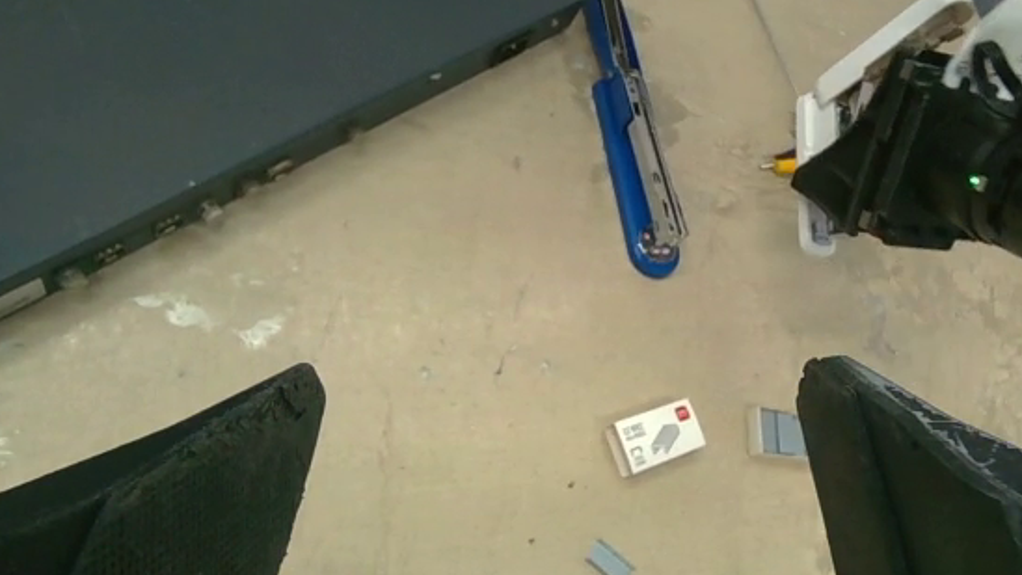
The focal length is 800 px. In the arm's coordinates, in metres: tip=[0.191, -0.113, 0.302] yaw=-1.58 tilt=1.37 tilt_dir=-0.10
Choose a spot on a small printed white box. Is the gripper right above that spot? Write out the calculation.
Small printed white box: at (656, 436)
Where the gripper would land: (335, 566)
Error right in the image ≈ 0.165 m
Error up in the image ≈ 0.081 m
Image right, in the arm's axes = (cos(yaw), sin(yaw)) = (cos(-1.58), sin(-1.58)) = (-0.009, -1.000)
Image up, in the arm's axes = (-sin(yaw), cos(yaw)) = (1.000, -0.009)
Move = error right × image right + error up × image up = 0.165 × (-0.009, -1.000) + 0.081 × (1.000, -0.009) = (0.080, -0.166) m
New position = tip + move = (0.191, -0.113) + (0.080, -0.166) = (0.271, -0.279) m
Distance to move = √(0.080² + (-0.166)²) = 0.184 m
Lined up (within 0.02 m)? 0.184 ≥ 0.02, so no
